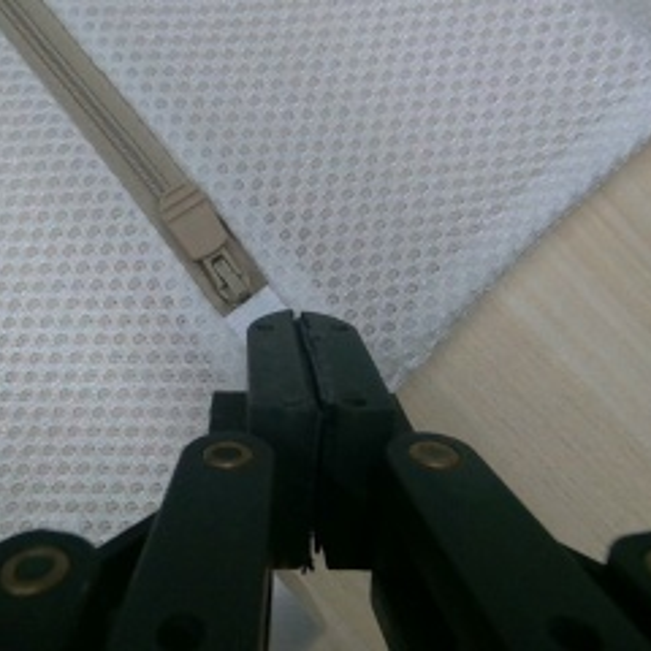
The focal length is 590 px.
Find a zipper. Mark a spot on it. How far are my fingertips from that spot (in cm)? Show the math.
Where the fingertips would meet: at (292, 359), depth ≈ 11.2 cm
Zipper: at (172, 199), depth ≈ 13.8 cm
Forward = object depth − fingertip depth = 13.8 − 11.2 = 2.6 cm
Right of the fingertips ≈ -2.6 cm
Down from the fingertips ≈ -3.6 cm
Distance = √(forward² + right² + down²) = √(2.6² + (-2.6)² + (-3.6)²) = 5.1 cm
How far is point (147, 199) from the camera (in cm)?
13.8
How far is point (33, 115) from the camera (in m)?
0.143
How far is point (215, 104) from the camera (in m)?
0.142
